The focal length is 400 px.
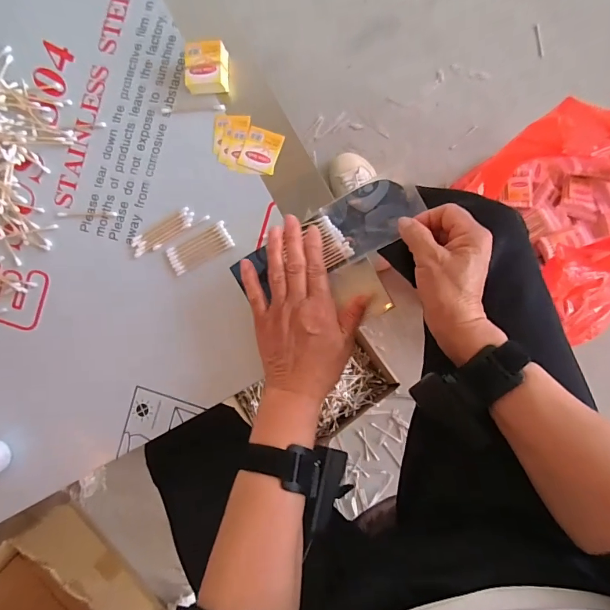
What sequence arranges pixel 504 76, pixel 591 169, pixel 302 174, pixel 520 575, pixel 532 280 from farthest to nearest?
pixel 504 76 > pixel 591 169 > pixel 302 174 > pixel 532 280 > pixel 520 575

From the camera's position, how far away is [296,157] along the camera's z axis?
42.5 cm

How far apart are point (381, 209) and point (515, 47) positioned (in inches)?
28.56

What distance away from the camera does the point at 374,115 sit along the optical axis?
0.871 meters

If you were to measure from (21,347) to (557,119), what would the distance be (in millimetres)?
686

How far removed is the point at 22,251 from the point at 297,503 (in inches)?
16.24

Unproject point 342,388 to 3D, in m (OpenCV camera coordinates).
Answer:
(0.076, 0.168, 0.792)

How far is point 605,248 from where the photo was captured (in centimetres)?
62.9

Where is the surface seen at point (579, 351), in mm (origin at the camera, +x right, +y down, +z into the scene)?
(696, 118, 1002)

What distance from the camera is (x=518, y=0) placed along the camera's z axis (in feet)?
2.764

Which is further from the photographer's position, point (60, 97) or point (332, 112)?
point (332, 112)

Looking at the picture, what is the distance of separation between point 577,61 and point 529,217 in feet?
1.359

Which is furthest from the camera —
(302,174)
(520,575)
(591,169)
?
(591,169)

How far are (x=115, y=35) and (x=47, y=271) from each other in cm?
27.9

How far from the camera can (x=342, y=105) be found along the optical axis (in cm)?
87.9

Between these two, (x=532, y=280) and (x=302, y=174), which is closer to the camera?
(x=532, y=280)

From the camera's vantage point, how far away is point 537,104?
0.830 m

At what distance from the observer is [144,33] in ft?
1.469

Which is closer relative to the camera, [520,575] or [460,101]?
[520,575]

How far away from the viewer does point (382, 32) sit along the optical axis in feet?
2.877

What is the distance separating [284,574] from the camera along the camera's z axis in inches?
11.29

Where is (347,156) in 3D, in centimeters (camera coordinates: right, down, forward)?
(8.8, -30.9, 82.5)

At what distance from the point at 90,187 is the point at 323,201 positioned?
0.268 m
